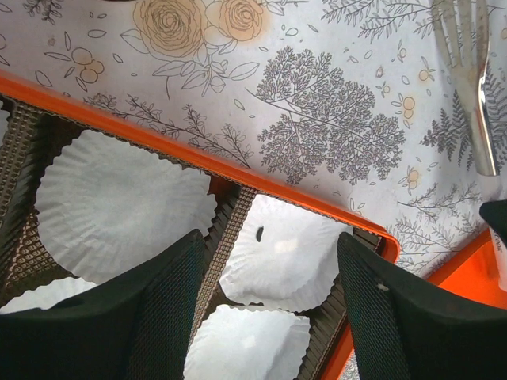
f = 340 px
Right now, the white fluted paper liner @ x=122, y=203 is 10 centimetres from the gripper tips.
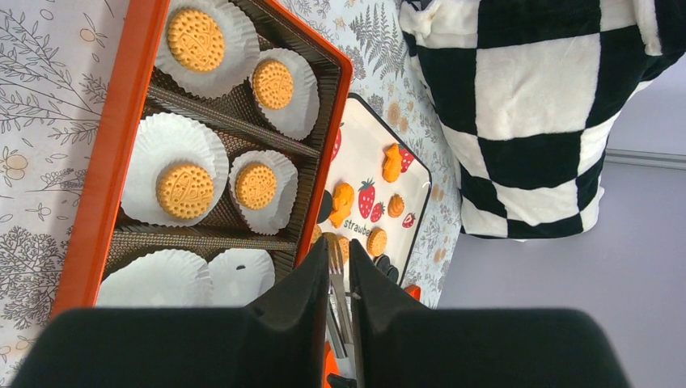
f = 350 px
Right now, the white paper liner @ x=210, y=84 is 23 centimetres from the gripper tips.
